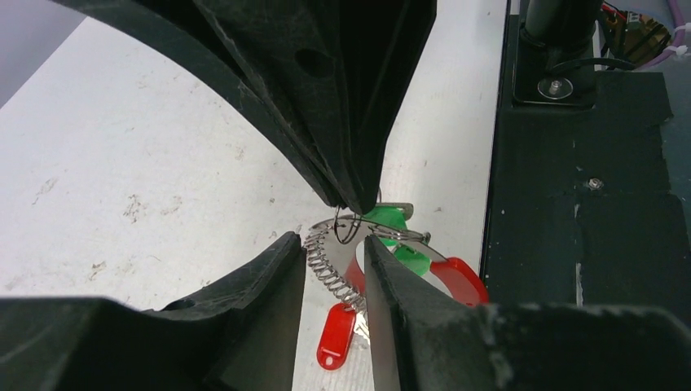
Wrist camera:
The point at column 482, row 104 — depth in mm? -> 351
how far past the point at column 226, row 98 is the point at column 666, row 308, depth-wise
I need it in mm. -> 134
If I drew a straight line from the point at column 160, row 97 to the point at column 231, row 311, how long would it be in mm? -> 480
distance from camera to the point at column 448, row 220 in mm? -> 297
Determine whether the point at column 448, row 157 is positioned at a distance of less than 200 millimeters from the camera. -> no
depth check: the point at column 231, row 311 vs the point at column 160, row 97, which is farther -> point at column 160, row 97
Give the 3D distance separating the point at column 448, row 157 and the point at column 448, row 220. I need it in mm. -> 65
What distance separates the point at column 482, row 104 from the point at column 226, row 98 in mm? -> 312
